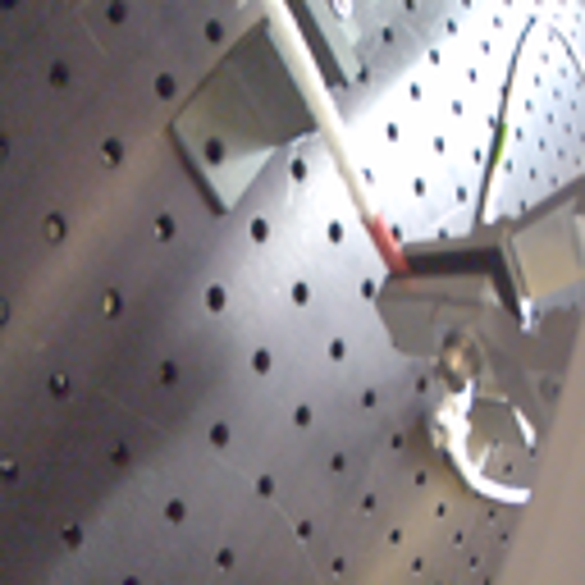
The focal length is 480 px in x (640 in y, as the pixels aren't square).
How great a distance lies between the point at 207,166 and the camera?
5.94 inches

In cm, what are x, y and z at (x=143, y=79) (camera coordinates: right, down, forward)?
(-4.8, -5.1, 14.1)

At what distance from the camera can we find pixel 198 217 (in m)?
0.153

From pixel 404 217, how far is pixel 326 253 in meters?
0.048

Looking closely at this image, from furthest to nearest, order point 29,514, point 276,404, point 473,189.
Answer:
point 473,189
point 276,404
point 29,514

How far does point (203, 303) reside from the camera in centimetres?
15.5

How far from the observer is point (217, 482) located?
15.8 centimetres

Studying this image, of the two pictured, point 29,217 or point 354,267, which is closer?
point 29,217

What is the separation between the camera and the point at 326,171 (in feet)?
0.606

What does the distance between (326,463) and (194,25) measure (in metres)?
0.133

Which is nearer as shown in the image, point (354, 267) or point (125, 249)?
point (125, 249)

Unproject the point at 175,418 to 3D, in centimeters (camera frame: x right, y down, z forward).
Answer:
(-3.9, 2.9, 14.9)

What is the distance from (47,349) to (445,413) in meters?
0.168

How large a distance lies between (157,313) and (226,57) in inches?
2.73

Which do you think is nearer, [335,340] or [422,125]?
[335,340]

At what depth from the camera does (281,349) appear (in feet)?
0.567

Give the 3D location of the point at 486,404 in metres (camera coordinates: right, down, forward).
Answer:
(0.099, 0.042, 0.235)

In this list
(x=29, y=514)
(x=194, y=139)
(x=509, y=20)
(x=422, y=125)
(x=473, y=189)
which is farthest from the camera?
(x=509, y=20)

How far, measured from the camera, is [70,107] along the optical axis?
12.7 cm

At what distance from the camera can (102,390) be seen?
13.5 centimetres

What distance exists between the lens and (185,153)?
5.83 inches

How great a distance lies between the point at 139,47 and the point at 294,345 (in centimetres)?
9.5

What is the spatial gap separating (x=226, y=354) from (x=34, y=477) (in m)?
0.069
